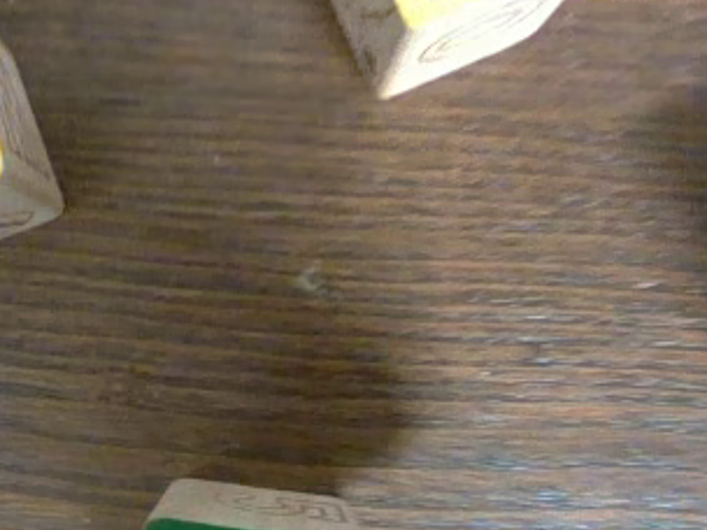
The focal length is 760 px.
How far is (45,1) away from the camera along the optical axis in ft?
0.422

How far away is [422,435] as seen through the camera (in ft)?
0.421

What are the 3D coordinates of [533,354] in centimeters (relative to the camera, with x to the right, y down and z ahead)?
(3.0, 1.5, 13.2)

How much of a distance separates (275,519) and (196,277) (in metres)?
0.045

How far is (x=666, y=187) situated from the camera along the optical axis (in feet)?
0.452

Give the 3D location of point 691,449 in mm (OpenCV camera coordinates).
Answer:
(55, 31, 133)

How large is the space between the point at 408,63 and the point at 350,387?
2.06 inches

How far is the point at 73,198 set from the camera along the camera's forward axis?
4.94 inches

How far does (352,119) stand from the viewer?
0.133 meters

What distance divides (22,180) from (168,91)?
0.037 meters

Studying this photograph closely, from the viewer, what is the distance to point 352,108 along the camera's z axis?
133 millimetres

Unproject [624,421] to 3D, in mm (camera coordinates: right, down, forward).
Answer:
(44, 26, 132)

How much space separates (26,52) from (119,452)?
0.235 ft

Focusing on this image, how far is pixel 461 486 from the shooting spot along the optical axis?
0.420ft

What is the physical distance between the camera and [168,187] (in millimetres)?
128

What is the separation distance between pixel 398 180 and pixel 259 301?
3.1 cm

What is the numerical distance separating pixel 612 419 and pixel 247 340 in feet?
0.204

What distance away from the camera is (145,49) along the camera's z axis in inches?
5.11
